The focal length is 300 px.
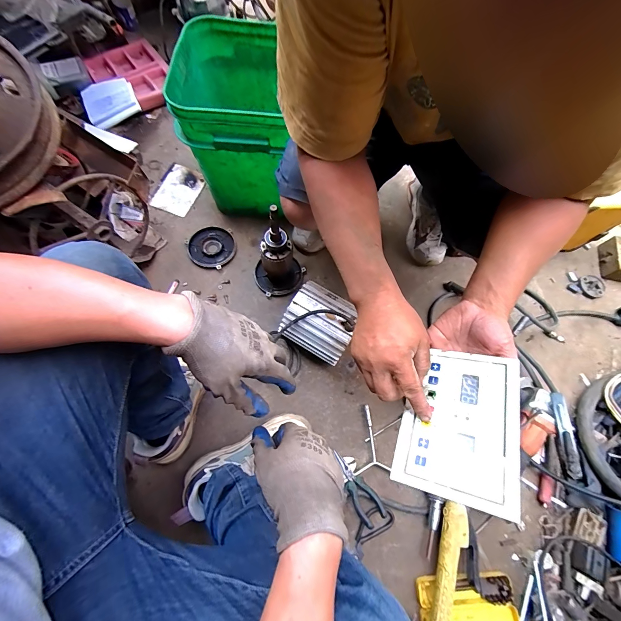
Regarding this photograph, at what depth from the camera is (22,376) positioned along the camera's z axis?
11.88 inches

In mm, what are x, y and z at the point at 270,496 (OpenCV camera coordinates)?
(-38, 176, 287)

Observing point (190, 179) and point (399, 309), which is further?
point (190, 179)

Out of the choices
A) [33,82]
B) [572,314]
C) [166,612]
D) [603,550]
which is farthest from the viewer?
[572,314]

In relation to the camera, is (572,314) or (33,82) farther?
(572,314)

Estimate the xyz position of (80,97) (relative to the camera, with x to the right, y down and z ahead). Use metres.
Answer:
(-0.660, -0.613, 0.868)

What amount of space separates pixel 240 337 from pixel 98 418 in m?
0.190

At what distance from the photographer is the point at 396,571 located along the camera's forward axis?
63.2cm

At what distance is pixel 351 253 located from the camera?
37.6 cm

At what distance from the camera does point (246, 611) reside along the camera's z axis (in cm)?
29.5

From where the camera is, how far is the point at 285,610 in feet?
0.783

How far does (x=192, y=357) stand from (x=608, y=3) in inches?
20.73

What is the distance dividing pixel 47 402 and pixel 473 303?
1.724 ft

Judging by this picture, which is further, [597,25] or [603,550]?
[603,550]

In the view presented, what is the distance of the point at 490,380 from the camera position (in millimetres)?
364

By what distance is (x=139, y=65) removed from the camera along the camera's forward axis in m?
1.005

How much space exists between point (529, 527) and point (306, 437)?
2.242 feet

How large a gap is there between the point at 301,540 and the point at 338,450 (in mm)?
466

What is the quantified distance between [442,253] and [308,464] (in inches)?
28.24

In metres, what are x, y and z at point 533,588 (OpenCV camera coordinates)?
(0.459, 0.571, 0.620)

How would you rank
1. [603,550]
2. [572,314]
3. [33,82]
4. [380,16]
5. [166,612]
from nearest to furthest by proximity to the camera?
[380,16] < [166,612] < [33,82] < [603,550] < [572,314]

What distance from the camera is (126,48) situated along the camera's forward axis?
1033mm

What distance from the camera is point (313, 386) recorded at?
2.453ft
